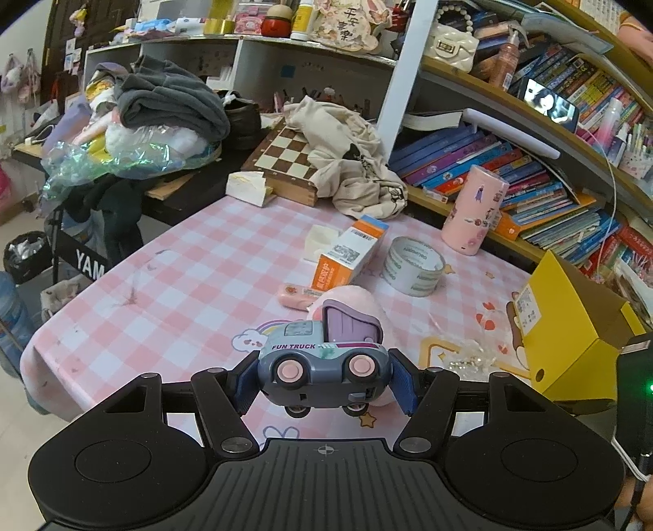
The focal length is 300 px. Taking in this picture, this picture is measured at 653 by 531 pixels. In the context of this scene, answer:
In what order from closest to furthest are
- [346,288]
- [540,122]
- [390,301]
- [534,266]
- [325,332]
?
[325,332] → [346,288] → [390,301] → [540,122] → [534,266]

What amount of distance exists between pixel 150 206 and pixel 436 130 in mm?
597

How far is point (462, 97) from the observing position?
2.081ft

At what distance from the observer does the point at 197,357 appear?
0.250 meters

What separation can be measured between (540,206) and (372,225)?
484mm

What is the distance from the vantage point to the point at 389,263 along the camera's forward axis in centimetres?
40.3

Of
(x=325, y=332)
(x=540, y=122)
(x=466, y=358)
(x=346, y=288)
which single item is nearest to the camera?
(x=325, y=332)

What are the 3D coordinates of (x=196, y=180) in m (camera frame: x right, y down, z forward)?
(-0.227, -0.176, 0.471)

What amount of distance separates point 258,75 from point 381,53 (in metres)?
0.367

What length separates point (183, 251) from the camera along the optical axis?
0.355 metres

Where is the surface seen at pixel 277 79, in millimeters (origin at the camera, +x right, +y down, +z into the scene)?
(-157, -631, 790)

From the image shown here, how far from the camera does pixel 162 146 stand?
1.174 feet

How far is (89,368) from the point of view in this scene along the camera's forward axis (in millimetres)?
201

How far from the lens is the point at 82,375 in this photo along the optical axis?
0.634 ft

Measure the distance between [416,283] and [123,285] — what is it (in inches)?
14.15

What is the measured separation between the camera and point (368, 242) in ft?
1.231

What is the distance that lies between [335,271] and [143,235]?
0.357 meters

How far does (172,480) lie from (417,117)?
2.172 feet

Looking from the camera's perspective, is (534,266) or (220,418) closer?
(220,418)

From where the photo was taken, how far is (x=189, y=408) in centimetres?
8.7

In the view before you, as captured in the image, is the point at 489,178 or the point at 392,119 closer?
the point at 489,178

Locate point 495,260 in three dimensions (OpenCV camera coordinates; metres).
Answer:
(0.354, -0.046, 0.576)

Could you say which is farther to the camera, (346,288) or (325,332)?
(346,288)
